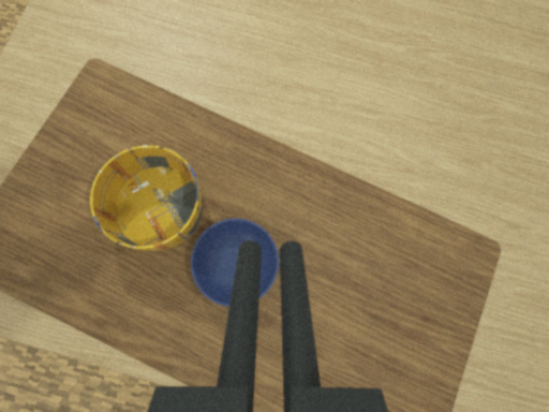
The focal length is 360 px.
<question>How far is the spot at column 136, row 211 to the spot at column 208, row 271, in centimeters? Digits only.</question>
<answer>13.5</answer>
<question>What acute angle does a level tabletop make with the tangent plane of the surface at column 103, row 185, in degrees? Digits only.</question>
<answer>88</answer>
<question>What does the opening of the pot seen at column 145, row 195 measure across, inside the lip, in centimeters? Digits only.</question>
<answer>12.8</answer>
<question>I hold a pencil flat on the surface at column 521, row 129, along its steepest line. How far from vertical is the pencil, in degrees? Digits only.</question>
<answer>90</answer>
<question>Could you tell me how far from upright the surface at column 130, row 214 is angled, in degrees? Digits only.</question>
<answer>90</answer>
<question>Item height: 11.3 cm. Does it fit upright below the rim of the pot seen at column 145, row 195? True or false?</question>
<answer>false</answer>
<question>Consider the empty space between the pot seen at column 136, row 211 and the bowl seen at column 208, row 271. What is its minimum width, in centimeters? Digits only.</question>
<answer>1.4</answer>
